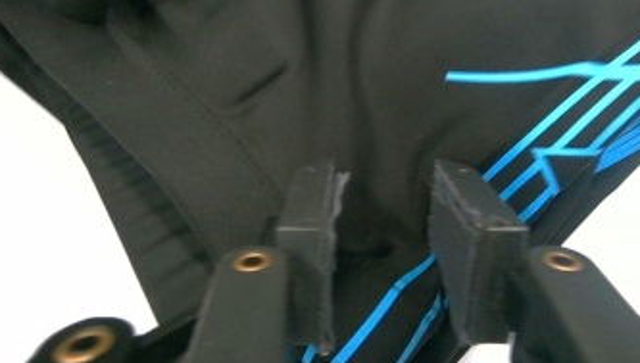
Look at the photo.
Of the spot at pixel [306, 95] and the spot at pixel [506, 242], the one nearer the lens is the spot at pixel [506, 242].
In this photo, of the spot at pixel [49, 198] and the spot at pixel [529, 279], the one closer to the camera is the spot at pixel [529, 279].
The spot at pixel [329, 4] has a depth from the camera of 14.6 centimetres.
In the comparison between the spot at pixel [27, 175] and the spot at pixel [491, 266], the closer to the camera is the spot at pixel [491, 266].
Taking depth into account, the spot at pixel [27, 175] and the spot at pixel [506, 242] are 16.5 centimetres apart.
